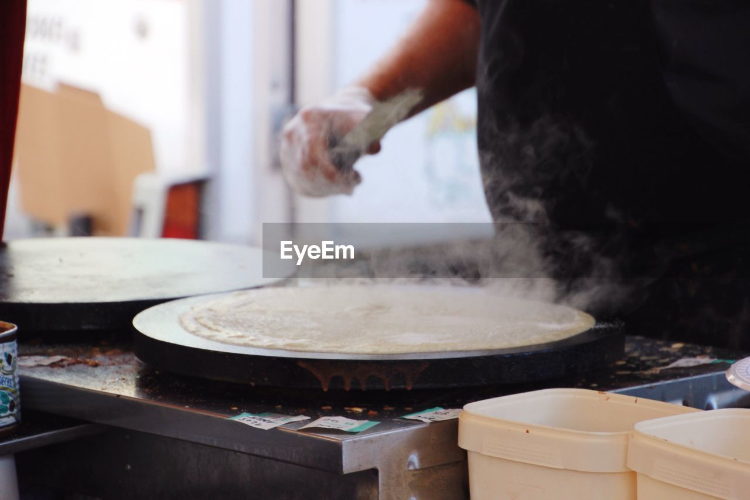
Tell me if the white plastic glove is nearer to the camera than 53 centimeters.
no
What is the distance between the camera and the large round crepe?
approx. 110 centimeters
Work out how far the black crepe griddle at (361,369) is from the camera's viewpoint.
approx. 92 centimeters
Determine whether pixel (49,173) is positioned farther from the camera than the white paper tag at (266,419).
yes
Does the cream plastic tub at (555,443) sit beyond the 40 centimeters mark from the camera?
yes
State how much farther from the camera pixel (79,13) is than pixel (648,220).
approx. 178 centimeters
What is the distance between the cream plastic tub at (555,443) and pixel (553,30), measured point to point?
approx. 65 centimeters
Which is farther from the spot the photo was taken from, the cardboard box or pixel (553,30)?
the cardboard box
